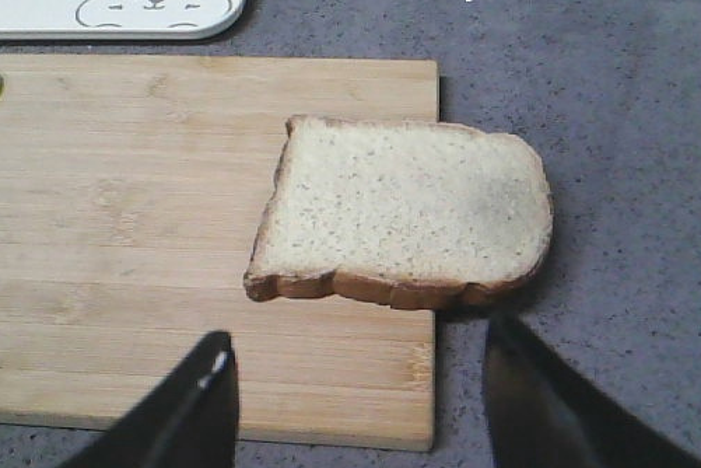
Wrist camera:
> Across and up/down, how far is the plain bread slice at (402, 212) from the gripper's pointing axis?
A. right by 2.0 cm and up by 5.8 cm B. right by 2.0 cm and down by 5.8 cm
B
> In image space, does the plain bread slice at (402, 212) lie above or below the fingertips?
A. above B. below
A
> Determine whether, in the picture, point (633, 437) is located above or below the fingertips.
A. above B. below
B
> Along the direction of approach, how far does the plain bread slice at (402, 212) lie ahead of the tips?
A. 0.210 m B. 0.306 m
A
